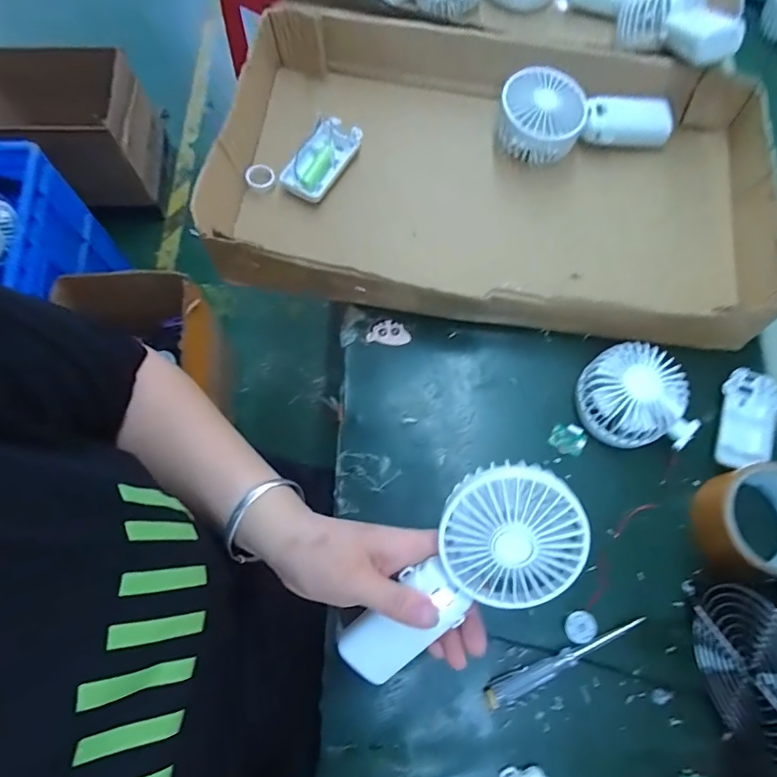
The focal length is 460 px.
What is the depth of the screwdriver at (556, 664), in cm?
36.5
